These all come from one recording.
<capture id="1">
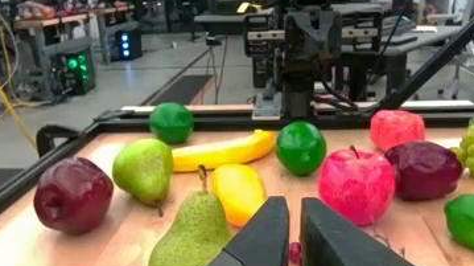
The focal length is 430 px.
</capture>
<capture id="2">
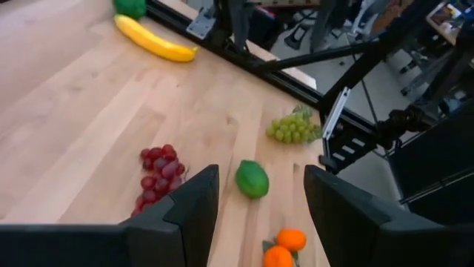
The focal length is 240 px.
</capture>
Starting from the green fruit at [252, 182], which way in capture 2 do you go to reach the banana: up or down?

up

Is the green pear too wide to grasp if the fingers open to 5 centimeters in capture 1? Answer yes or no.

yes

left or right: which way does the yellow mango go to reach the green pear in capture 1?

left

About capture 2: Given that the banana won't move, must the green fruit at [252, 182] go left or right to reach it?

left

